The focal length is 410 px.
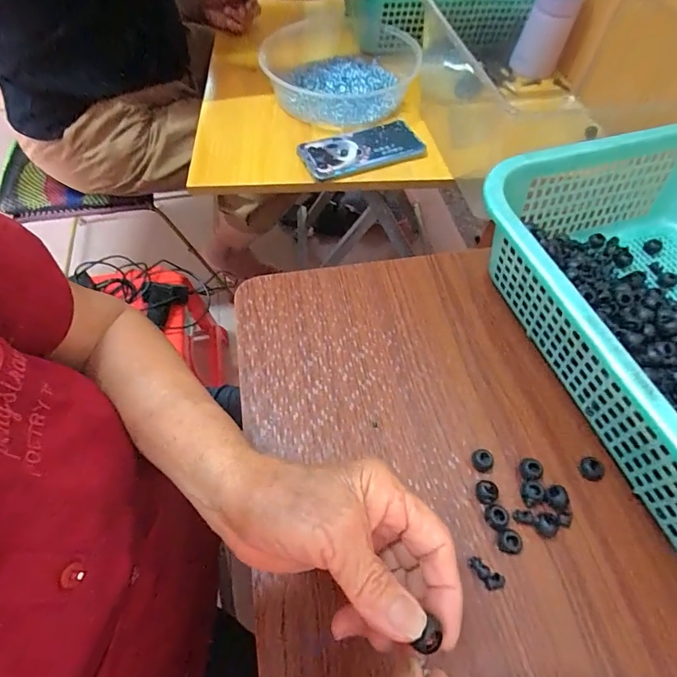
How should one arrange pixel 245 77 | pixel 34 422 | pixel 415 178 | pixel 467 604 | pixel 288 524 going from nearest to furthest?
pixel 288 524, pixel 34 422, pixel 467 604, pixel 415 178, pixel 245 77

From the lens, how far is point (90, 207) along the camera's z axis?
2.527ft

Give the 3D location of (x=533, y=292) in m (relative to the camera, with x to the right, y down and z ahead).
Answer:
(0.160, -0.037, 0.341)

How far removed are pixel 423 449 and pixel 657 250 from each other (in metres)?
0.344

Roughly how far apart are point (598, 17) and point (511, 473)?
32.07 inches

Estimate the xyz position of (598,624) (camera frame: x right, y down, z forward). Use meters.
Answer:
(0.168, 0.186, 0.274)

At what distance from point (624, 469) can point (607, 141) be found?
0.956ft

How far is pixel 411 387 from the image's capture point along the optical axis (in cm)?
34.9

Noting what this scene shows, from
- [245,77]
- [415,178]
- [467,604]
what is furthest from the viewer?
[245,77]

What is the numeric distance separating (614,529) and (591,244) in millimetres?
281

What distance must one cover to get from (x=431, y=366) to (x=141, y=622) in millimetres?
287

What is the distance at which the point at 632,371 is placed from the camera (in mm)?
253

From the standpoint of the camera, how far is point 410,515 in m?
0.202

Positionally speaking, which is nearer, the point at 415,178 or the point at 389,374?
the point at 389,374

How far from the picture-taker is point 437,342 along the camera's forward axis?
1.227 ft

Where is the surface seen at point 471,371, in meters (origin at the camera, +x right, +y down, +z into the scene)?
(0.116, 0.028, 0.364)

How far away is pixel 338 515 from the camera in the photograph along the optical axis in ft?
0.619

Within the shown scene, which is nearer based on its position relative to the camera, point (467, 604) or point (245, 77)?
point (467, 604)

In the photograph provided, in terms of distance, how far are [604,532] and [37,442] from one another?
36.7 centimetres

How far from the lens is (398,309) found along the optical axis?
39.2 centimetres

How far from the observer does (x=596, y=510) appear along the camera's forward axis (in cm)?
30.6

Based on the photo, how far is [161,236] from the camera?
3.514 feet

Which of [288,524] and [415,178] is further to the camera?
[415,178]
